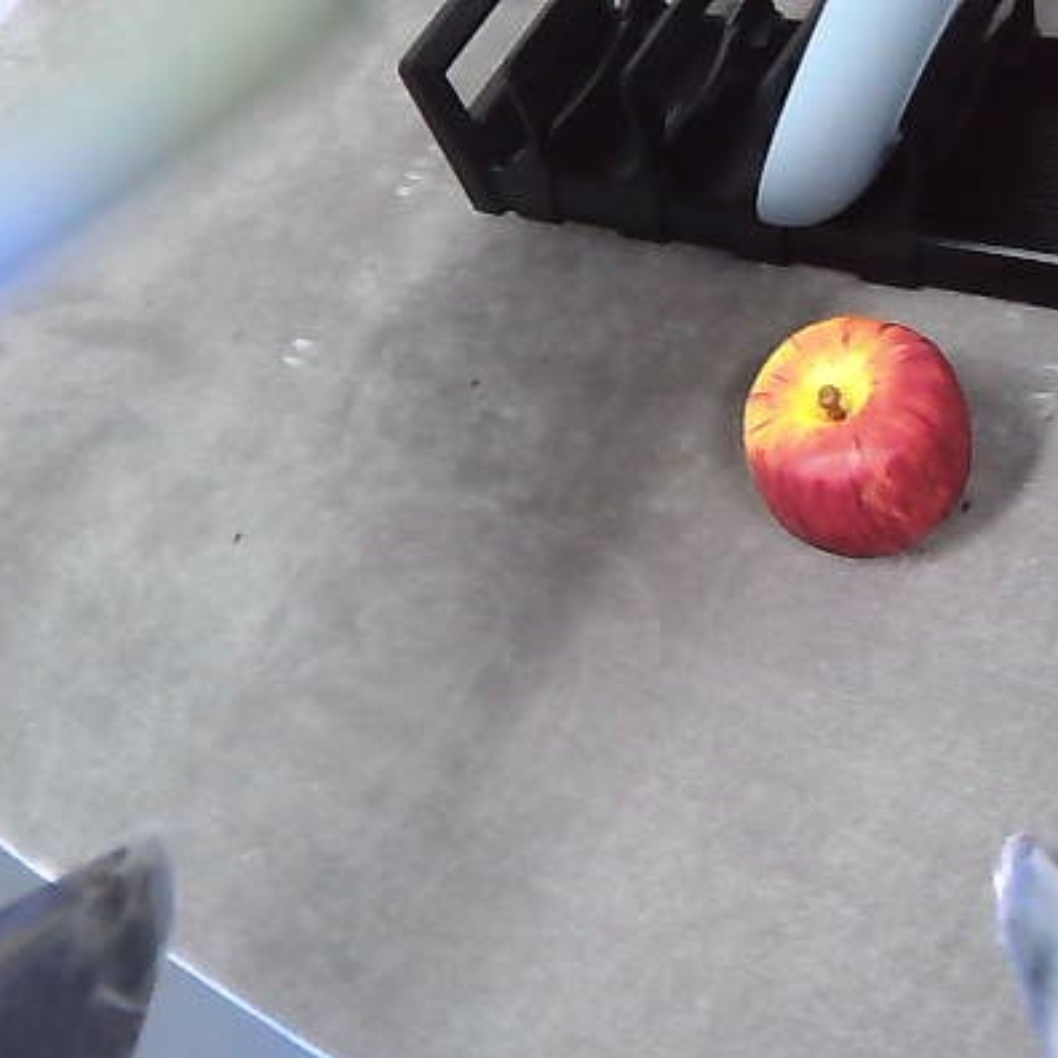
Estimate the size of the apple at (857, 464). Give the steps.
True size ≈ 7.5 cm
Opposite edges: (857, 316), (857, 557)
Apparent size = 557 − 316 = 241 px
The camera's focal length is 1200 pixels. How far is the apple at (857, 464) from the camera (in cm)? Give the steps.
Depth = focal length × true size ÷ apparent size = 1200 × 7.5 ÷ 241 = 37.3 cm
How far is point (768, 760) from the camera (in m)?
0.386
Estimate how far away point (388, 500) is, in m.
0.497
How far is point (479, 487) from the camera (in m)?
0.484
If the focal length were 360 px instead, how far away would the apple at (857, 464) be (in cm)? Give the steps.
Depth = focal length × true size ÷ apparent size = 360 × 7.5 ÷ 241 = 11.2 cm
